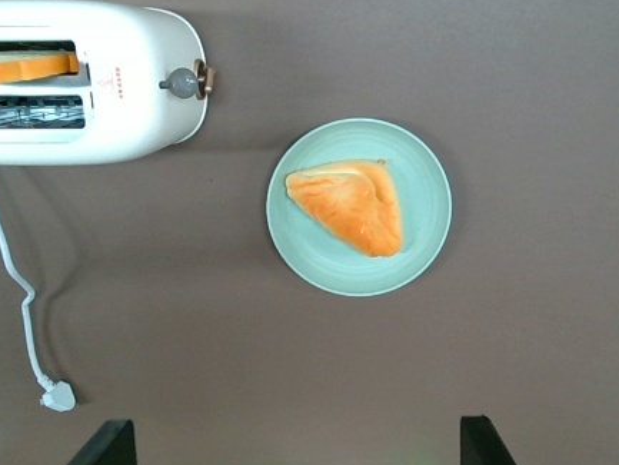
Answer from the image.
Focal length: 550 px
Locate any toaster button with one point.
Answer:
(176, 80)
